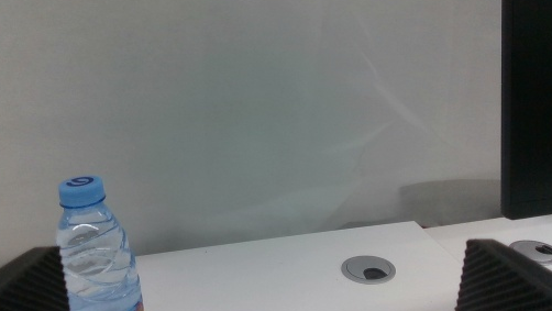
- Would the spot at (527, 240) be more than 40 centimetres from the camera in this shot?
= Yes.
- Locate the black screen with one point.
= (550, 80)
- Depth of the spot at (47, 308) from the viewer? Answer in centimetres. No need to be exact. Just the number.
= 10
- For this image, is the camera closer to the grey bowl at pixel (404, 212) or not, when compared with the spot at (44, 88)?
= Not in frame.
